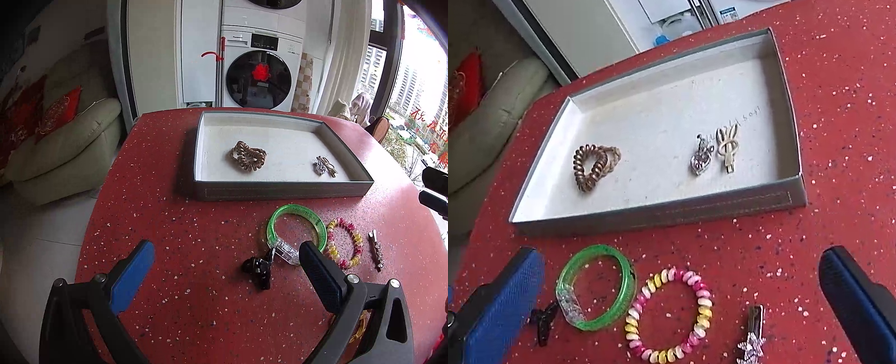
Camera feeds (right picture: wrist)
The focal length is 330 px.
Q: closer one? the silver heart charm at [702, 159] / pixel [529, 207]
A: The silver heart charm at [702, 159].
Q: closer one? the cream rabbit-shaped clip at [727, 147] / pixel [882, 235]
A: Pixel [882, 235].
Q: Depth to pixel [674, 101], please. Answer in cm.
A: 36.4cm.
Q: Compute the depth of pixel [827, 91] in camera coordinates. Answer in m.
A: 0.272m.
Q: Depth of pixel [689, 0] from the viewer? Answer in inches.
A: 38.2in.
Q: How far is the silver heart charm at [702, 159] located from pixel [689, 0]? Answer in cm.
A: 90.6cm.
